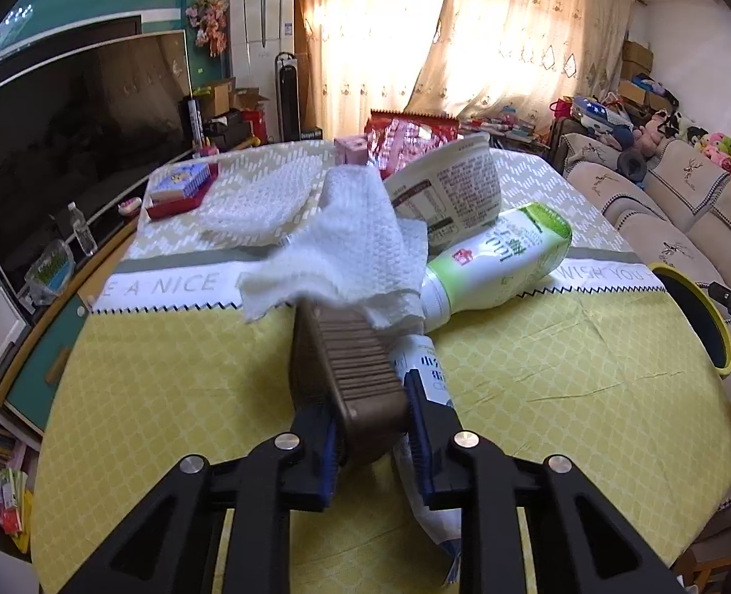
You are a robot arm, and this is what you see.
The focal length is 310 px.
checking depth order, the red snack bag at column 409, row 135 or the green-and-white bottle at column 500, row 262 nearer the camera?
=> green-and-white bottle
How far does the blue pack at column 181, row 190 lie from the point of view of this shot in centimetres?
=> 29.8
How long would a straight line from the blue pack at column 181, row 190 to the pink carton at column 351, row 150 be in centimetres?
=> 21.4
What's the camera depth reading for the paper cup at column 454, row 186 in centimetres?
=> 17.0
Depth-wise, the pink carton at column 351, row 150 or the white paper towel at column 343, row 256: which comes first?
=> white paper towel
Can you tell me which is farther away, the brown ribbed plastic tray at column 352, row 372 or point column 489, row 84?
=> point column 489, row 84
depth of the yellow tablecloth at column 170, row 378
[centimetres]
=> 15.9
